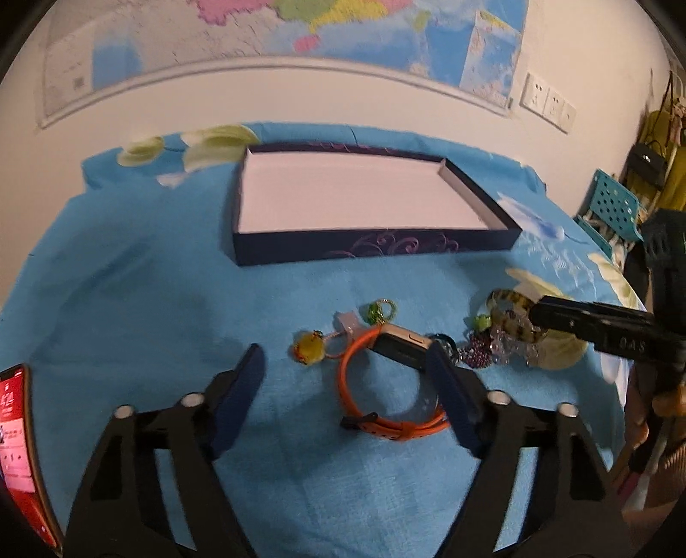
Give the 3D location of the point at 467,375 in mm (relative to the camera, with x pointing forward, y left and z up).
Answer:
(83, -44, -35)

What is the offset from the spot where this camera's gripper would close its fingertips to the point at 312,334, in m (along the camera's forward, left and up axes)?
(0.022, 0.019, 0.001)

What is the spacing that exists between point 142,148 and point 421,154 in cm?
43.1

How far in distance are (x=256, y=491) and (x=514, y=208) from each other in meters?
0.478

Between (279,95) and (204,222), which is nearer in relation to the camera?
(204,222)

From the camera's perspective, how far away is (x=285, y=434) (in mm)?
114

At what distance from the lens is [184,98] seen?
27.0 centimetres

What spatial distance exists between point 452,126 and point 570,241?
1.004ft

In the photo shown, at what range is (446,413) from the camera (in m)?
0.083

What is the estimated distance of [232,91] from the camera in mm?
290

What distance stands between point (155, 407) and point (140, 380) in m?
0.020

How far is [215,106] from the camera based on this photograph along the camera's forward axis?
29.7cm

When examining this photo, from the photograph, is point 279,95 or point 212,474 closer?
point 212,474

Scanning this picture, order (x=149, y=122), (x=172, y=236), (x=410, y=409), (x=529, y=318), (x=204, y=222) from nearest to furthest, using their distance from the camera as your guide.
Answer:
(x=410, y=409)
(x=529, y=318)
(x=172, y=236)
(x=204, y=222)
(x=149, y=122)

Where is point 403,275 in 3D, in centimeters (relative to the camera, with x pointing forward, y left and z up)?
(21.1, -4.7, 0.1)

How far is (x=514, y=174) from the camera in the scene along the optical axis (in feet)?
1.631

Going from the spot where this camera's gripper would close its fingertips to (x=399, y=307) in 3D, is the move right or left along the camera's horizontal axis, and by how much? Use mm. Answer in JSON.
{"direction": "right", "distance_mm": 39}

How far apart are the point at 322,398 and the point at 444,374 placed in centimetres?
7.2

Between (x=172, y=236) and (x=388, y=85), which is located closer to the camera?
(x=172, y=236)

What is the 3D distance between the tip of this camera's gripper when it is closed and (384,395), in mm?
41

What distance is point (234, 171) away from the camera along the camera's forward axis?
11.55 inches

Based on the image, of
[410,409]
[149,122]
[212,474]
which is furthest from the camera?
[149,122]

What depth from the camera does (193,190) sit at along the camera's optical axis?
0.254m

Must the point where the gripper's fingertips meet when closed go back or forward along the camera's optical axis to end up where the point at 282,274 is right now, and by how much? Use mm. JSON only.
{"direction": "forward", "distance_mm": 62}

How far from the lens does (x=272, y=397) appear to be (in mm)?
127

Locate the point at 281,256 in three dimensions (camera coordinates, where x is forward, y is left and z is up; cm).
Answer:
(19.3, 4.7, 1.5)

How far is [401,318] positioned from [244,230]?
0.150 meters
